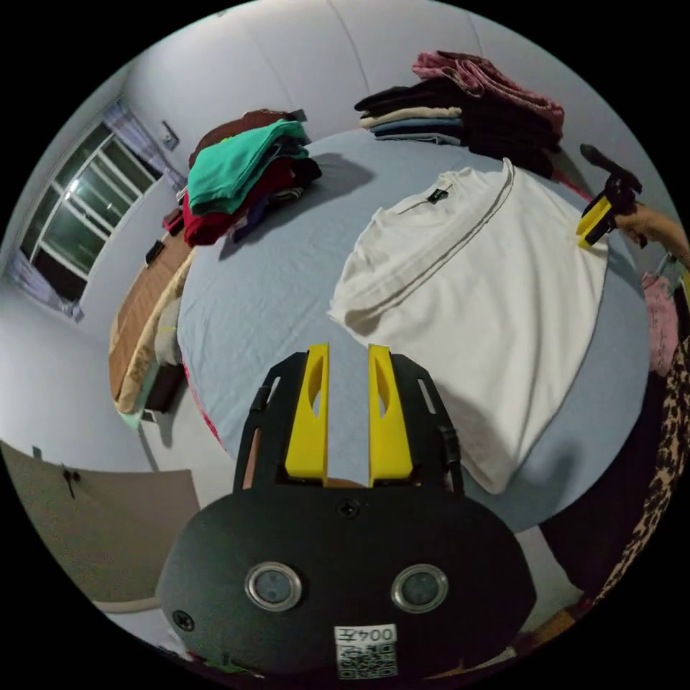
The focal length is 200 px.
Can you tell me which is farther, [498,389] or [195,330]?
[195,330]

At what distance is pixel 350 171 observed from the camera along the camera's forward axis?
0.393m

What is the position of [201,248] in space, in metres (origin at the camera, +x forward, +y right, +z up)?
(0.469, -0.437, 0.311)

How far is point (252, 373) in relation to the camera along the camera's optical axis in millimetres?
274

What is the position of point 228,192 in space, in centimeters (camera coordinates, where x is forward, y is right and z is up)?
(29.1, -24.1, 32.3)

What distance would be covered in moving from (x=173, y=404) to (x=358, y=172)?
6.646 ft

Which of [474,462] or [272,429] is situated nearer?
[272,429]

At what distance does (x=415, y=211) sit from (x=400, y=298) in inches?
7.39

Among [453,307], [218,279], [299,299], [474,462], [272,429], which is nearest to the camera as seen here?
[272,429]

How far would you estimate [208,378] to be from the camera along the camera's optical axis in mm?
296

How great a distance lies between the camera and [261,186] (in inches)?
12.86

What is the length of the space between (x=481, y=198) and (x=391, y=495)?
0.449 m

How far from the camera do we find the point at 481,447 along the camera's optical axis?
6.40 inches

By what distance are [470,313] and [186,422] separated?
1861 mm

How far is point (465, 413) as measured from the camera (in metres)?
0.177

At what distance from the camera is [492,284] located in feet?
0.689

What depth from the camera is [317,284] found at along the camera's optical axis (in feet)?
0.956

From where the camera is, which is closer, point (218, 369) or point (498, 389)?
point (498, 389)

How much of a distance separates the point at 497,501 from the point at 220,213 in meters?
0.667

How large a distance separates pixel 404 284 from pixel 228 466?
4.687 ft

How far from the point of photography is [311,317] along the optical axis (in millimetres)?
276

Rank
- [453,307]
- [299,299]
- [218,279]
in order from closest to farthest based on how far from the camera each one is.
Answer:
[453,307] < [299,299] < [218,279]

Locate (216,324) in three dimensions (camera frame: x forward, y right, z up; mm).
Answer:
(331, -243, 51)
